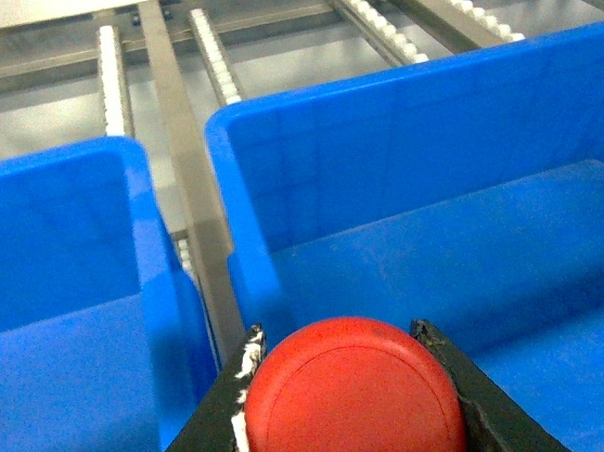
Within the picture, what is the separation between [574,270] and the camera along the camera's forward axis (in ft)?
1.303

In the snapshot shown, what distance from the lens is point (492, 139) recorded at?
40.3 cm

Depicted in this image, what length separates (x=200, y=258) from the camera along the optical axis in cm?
38.7

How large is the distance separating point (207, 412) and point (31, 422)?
34.2 cm

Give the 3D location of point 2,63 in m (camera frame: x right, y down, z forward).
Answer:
(-0.525, -0.286, 0.775)

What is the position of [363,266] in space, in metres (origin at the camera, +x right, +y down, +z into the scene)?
(0.057, 0.038, 0.403)

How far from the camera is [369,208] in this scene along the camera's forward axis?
0.415 m

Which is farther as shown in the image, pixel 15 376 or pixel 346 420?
pixel 15 376

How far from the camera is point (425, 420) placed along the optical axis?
0.219 feet

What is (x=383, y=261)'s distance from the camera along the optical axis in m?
0.406

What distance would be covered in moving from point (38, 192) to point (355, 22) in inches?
27.75

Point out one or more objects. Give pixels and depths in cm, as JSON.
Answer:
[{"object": "blue box", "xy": [270, 283], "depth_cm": 21.0}, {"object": "red button", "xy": [351, 408], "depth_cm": 6.7}]

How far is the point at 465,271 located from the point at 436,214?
6.8 cm

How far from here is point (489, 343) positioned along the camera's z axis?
35.5 centimetres

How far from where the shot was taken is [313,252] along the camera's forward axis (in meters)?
0.413

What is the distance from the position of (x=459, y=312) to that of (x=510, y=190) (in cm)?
16.2

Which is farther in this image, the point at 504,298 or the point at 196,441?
the point at 504,298
